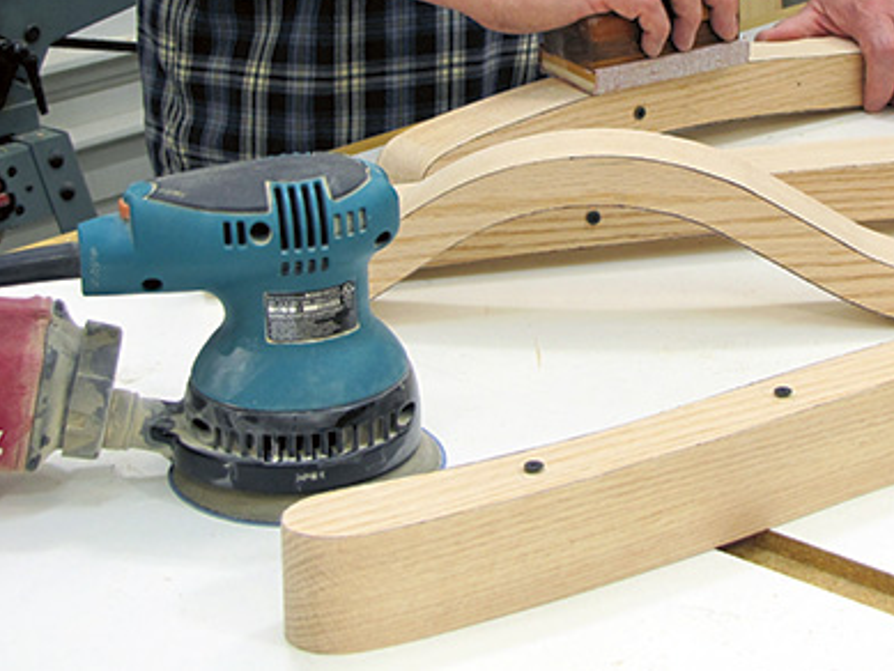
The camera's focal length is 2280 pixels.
The curved wooden leg at (731, 90) — depth?
Approximately 143 cm
What is the longest measurement of the sanding block at (626, 58)?
Approximately 13 cm
